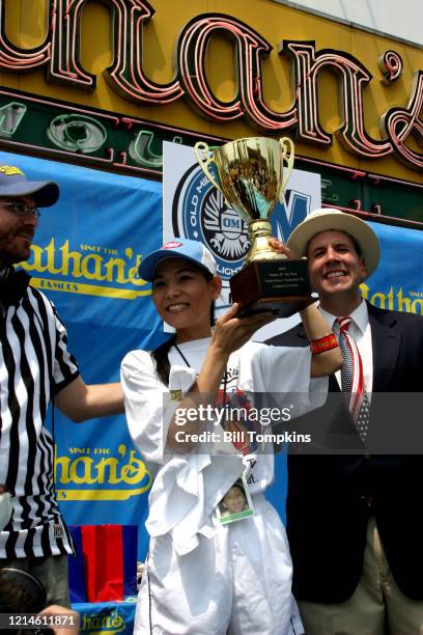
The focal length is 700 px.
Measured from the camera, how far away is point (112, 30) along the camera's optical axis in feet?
16.5

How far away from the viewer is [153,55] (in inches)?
205

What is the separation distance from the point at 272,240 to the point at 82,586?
1.97 m

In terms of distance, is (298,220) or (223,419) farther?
(298,220)

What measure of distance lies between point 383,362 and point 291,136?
367 centimetres

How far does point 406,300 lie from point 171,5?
284cm

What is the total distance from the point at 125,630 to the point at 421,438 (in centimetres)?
172

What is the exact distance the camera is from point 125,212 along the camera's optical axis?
4.07 meters

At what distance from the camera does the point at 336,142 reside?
5.85m

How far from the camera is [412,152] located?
242 inches

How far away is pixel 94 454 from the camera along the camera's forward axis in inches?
149

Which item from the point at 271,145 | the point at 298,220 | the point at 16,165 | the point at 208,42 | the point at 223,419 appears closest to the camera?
the point at 223,419

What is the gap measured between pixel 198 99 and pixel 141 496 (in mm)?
2946

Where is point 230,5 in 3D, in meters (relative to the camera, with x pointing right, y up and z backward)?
(0.15, 2.49, -5.59)

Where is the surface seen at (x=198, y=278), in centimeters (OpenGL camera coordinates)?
(-4, 12, -209)

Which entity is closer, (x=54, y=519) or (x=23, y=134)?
(x=54, y=519)

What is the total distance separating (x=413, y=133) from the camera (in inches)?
245

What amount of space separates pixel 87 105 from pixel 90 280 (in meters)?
1.58

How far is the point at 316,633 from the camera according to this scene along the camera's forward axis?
2.21 m

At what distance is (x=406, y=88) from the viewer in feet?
20.6

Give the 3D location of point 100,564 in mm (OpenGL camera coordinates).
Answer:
(-510, -1131, -3197)

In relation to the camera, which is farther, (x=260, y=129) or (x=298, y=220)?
(x=260, y=129)

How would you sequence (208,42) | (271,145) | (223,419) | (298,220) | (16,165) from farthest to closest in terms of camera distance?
(208,42) → (298,220) → (16,165) → (271,145) → (223,419)
